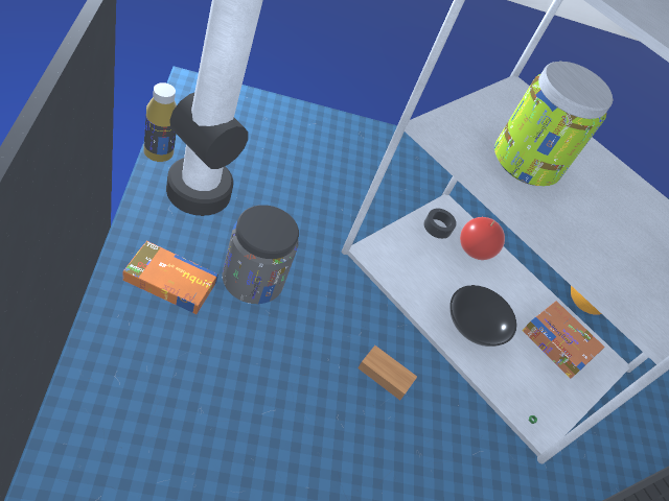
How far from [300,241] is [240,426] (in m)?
0.30

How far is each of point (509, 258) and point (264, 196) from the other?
40.1cm

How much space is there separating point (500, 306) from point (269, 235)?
36.9 cm

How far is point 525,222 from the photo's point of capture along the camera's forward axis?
76.4cm

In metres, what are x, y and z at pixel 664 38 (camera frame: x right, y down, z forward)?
(0.279, -0.180, 0.576)

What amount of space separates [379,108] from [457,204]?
60.83 inches

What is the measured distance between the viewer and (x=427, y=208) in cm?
110.5

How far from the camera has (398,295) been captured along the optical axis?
975mm

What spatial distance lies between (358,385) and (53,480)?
37.2cm

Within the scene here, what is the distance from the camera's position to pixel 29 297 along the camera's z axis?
39.09 inches

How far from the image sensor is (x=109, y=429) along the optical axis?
755mm

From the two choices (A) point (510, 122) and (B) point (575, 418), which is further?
(B) point (575, 418)

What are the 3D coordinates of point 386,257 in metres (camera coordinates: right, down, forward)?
(0.078, 0.010, 1.014)

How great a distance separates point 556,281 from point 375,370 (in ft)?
1.27

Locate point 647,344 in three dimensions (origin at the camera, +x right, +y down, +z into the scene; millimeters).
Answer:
(321, 97, 697)

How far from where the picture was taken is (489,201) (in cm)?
77.0

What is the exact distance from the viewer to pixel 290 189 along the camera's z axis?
1.06 meters

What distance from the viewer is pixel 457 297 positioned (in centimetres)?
97.6

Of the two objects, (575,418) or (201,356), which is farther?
(575,418)

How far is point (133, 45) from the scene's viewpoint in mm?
2442
